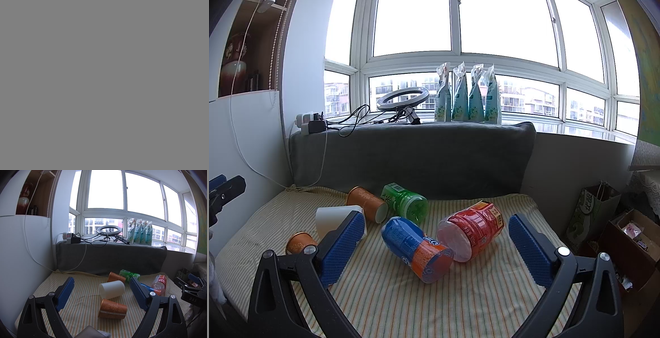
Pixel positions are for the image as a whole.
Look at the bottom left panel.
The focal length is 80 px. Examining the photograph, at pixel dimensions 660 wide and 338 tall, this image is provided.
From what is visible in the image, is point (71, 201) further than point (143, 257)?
Yes

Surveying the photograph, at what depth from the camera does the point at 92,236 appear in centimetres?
116.9

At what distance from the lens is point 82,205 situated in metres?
1.053

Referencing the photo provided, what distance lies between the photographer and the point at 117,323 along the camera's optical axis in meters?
0.191

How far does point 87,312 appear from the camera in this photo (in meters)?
0.238

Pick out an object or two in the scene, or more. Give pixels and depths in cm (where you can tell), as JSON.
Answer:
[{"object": "striped cloth", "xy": [80, 305], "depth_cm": 26.4}, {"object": "white wall panel", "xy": [19, 254]}, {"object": "orange cup", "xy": [112, 309], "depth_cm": 19.8}, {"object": "white cup", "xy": [112, 289], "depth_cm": 28.7}]

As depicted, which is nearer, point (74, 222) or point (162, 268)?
point (162, 268)

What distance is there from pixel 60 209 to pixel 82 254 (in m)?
0.453

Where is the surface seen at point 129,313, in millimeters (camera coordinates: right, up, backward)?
(103, -215, -227)

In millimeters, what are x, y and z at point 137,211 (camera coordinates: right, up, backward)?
(606, 770, -1108)

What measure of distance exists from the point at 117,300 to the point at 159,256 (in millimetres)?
458

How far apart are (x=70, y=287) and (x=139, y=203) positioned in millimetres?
1524

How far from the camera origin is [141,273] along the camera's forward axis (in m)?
0.533

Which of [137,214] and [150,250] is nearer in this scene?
[150,250]

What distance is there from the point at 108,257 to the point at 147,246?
28.4 centimetres

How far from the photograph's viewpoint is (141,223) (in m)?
0.604

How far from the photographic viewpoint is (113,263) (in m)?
0.511

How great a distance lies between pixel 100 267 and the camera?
1.695 ft
